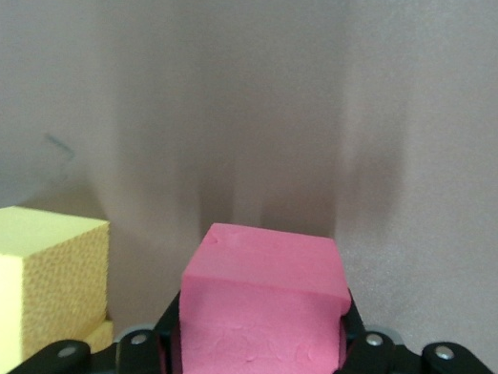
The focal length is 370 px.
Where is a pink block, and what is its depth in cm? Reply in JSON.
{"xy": [264, 299], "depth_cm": 12.5}
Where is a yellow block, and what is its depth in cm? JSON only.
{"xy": [42, 258], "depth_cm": 16.1}
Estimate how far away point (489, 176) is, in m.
0.178
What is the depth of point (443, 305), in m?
0.188
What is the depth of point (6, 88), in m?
0.203
